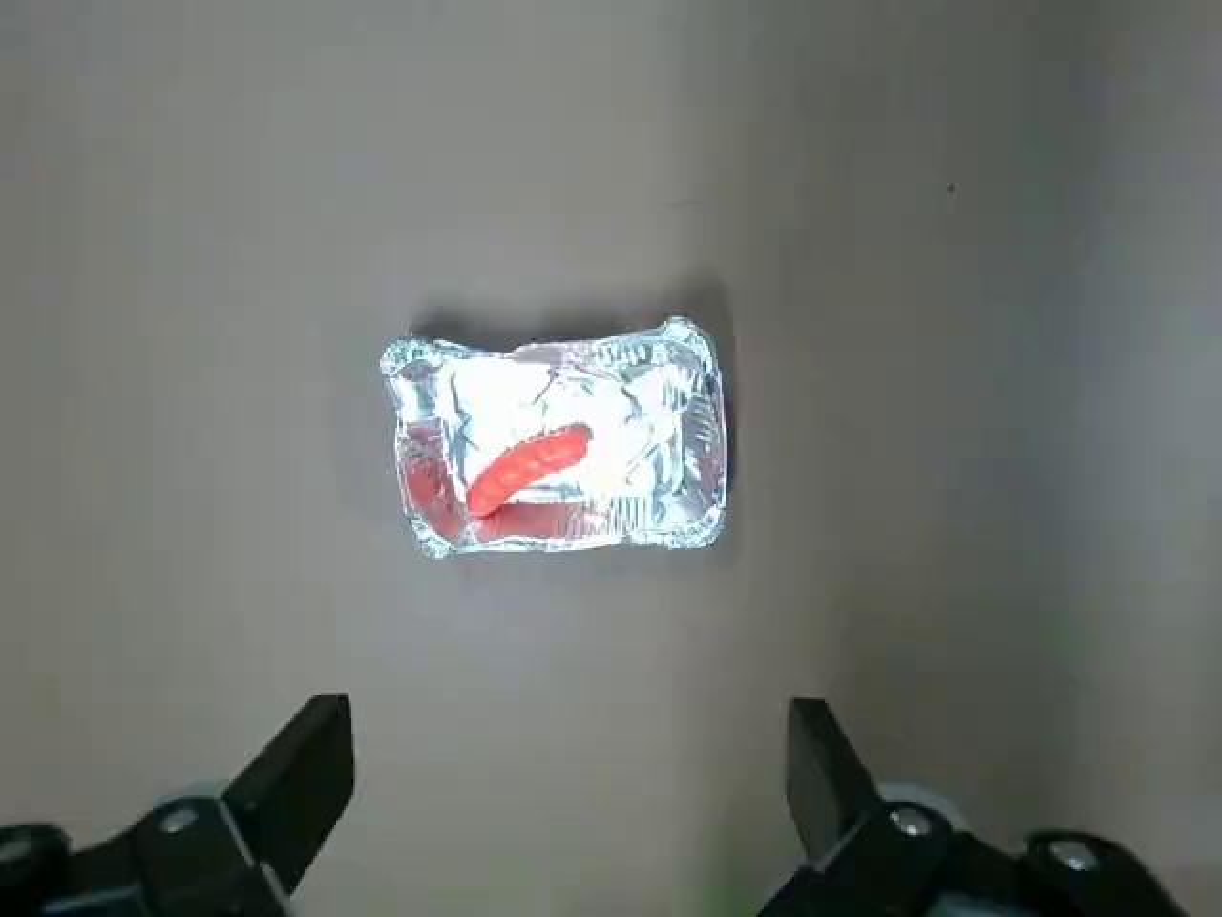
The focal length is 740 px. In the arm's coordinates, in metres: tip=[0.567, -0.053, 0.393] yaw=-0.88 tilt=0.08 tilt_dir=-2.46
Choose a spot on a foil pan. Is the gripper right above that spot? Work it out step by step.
Foil pan: at (646, 486)
Going straight down, the gripper lands at: (611, 430)
Offset right in the picture ≈ 0.024 m
Offset up in the picture ≈ -0.041 m
Picture right, in the arm's axes = (cos(yaw), sin(yaw)) = (cos(-0.88), sin(-0.88)) = (0.637, -0.771)
Picture up, in the arm's axes = (-sin(yaw), cos(yaw)) = (0.771, 0.637)
Move = offset right · picture right + offset up · picture up = 0.024 · (0.637, -0.771) + (-0.041) · (0.771, 0.637) = (-0.016, -0.045) m
Goal = tip + move = (0.567, -0.053) + (-0.016, -0.045) = (0.551, -0.098) m
Length of the move = √((-0.016)² + (-0.045)²) = 0.048 m
Lined up (within 0.02 m)? 0.048 ≥ 0.02, so no
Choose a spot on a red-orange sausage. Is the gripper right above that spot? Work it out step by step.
Red-orange sausage: at (531, 459)
Going straight down, the gripper lands at: (611, 430)
Offset right in the picture ≈ -0.057 m
Offset up in the picture ≈ -0.020 m
Picture right, in the arm's axes = (cos(yaw), sin(yaw)) = (cos(-0.88), sin(-0.88)) = (0.637, -0.771)
Picture up, in the arm's axes = (-sin(yaw), cos(yaw)) = (0.771, 0.637)
Move = offset right · picture right + offset up · picture up = -0.057 · (0.637, -0.771) + (-0.020) · (0.771, 0.637) = (-0.052, 0.031) m
Goal = tip + move = (0.567, -0.053) + (-0.052, 0.031) = (0.515, -0.022) m
Length of the move = √((-0.052)² + 0.031²) = 0.061 m
Lined up (within 0.02 m)? 0.061 ≥ 0.02, so no
